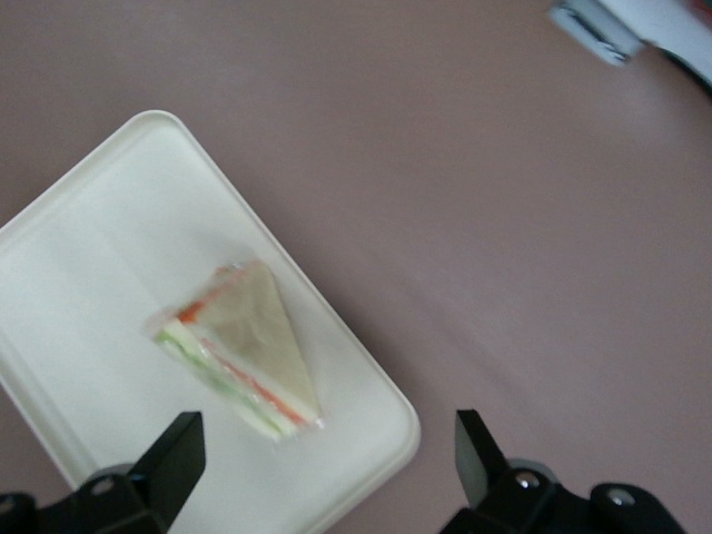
**i need the depth for the tray at (101, 267)
Give it in inches.**
Around 15.1 inches.

**From the camera's point of view, is the surface at (46, 43) or the surface at (402, 406) farther away?**
The surface at (46, 43) is the farther one.

**Which is the far one, the surface at (307, 481) or the surface at (220, 314)?**
The surface at (307, 481), by depth.

**How far is the surface at (267, 33) from me, looking through this camera (inches)?**
Estimated at 15.5 inches.

**please estimate depth for the surface at (230, 264)
Give it in inches.**
I'd say 14.8 inches.

